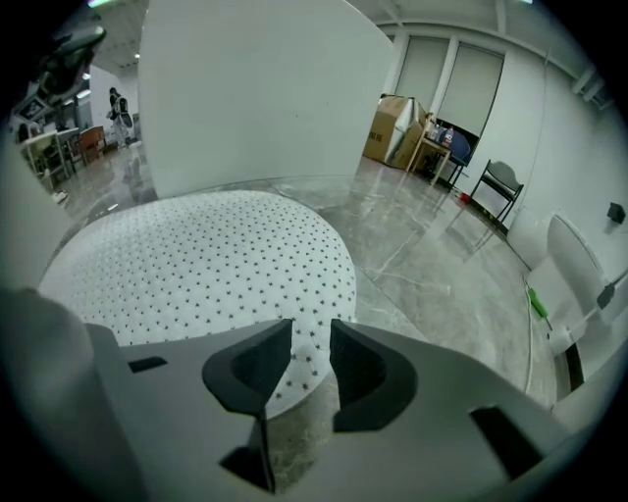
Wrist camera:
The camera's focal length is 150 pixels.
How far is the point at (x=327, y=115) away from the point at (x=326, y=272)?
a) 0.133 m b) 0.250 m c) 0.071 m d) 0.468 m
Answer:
d
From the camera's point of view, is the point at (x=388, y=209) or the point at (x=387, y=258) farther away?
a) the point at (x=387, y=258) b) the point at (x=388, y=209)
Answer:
b
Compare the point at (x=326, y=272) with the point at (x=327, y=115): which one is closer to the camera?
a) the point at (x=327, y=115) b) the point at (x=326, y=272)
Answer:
b
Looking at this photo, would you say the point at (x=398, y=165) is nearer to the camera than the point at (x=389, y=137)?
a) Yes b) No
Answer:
b
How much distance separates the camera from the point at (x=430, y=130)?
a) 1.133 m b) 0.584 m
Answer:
a
